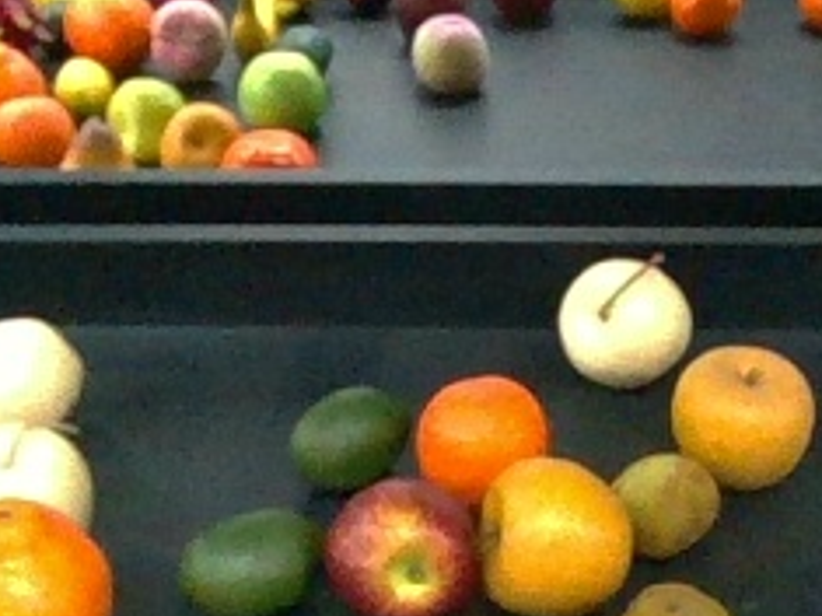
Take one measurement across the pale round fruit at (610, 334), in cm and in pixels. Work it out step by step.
True size ~ 8.4 cm
Edges: (578, 367), (667, 278)
Size in pixels = sqrt((667 - 578)**2 + (367 - 278)**2) = 126 px
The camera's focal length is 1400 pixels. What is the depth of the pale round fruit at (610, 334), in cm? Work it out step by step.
Depth = focal length * true size / size in pixels = 1400 * 8.4 / 126 = 93.3 cm
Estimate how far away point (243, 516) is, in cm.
74.8
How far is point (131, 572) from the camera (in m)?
0.77
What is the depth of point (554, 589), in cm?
71.0
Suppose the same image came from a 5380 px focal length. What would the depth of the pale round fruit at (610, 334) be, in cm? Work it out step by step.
Depth = focal length * true size / size in pixels = 5380 * 8.4 / 126 = 358.7 cm
